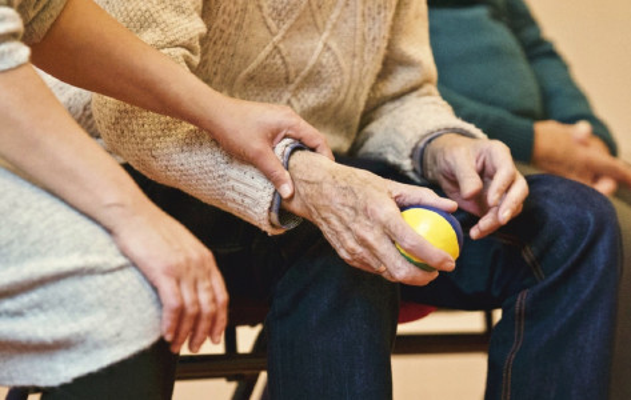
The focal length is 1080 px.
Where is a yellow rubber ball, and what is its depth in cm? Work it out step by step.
Location: (434, 231)
Edge pixels: (404, 208), (459, 252)
Size in pixels = √((459 − 404)² + (252 − 208)²) = 70 px
True size ≈ 6.2 cm
Distance = focal length × true size / size in pixels = 1080 × 6.2 / 70 = 95.7 cm
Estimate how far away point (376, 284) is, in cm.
105.0
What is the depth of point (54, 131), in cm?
84.3
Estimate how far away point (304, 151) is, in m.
1.03
